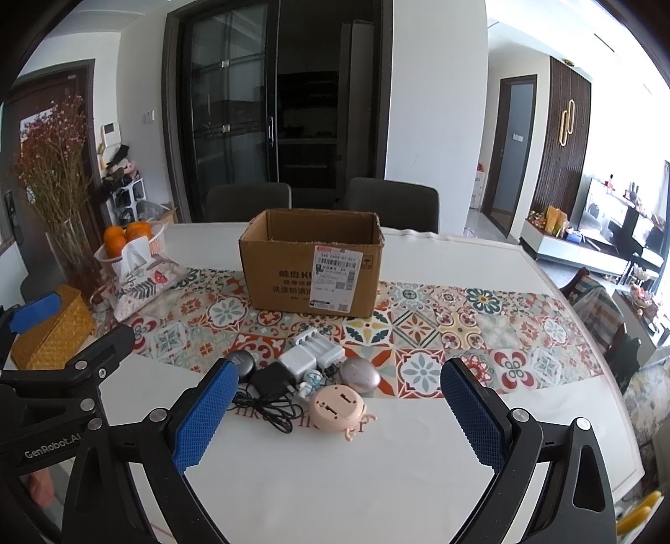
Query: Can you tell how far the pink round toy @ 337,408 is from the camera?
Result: 29.9 cm.
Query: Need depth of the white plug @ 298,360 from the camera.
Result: 36.7 cm.
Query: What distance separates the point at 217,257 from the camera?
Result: 65.0 cm.
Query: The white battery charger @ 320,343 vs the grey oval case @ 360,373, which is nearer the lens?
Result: The grey oval case.
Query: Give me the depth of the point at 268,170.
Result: 161.0 cm.
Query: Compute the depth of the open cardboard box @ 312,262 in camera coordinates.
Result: 40.6 cm.
